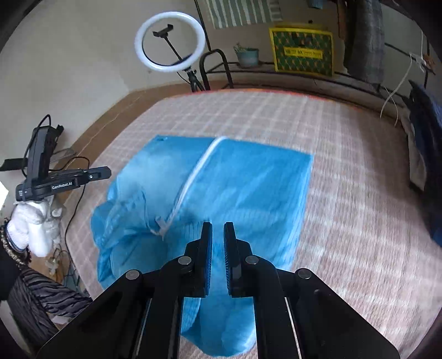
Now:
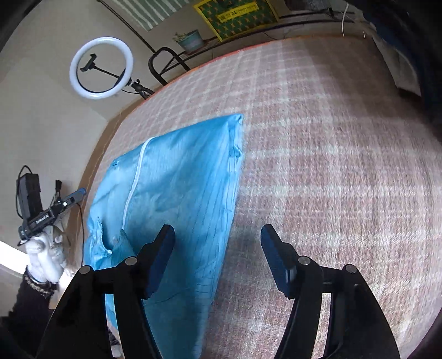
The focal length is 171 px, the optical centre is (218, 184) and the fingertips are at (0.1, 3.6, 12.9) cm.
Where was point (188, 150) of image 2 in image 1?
[274, 167]
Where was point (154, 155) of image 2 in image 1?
[228, 153]
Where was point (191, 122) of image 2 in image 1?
[259, 141]
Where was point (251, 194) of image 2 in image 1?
[308, 218]
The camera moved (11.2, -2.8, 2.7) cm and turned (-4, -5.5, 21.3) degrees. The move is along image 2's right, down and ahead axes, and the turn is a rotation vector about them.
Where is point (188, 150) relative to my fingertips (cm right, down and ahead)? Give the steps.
Match in image 1: (274, 167)
Lens distortion: small
With the camera's turn undone = (274, 167) rotated by (4, 5.5, -21.3) degrees = (280, 131)
Shift in x = 280 - 188 = 92 px
Pixels from centre = 280 - 218 = 62 px
Depth = (focal length × move right - pixels from centre × move ahead) / shift = (171 × 11.2 - 62 × 2.7) / 92 = (1915.2 - 167.4) / 92 = 1747.8 / 92 = 19.0 cm
Right of the camera = (x - centre x) × depth / focal length = (188 - 218) × 19.0 / 171 = -3.3 cm
Down from the camera = (y - centre y) × depth / focal length = (150 - 184) × 19.0 / 171 = -3.8 cm
From the fingertips = (right, down, depth) - fingertips = (-3.3, -3.8, 19.0) - (0.1, 3.6, 12.9) = (-3.4, -7.4, 6.1) cm
Between the fingers? no
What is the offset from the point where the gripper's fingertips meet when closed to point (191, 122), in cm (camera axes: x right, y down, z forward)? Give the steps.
Match in image 1: (259, 141)
Lens distortion: small
With the camera's turn undone = (259, 141) rotated by (4, 5.5, -21.3) degrees = (256, 111)
Shift in x = 256 - 191 = 65 px
Pixels from centre = 256 - 218 = 38 px
Depth = (focal length × move right - pixels from centre × move ahead) / shift = (171 × 11.2 - 38 × 2.7) / 65 = (1915.2 - 102.6) / 65 = 1812.6 / 65 = 27.9 cm
Right of the camera ≈ -4.6 cm
Down from the camera ≈ -10.8 cm
From the fingertips = (right, down, depth) - fingertips = (-4.6, -10.8, 27.9) - (0.1, 3.6, 12.9) = (-4.7, -14.4, 15.0) cm
Between the fingers? no
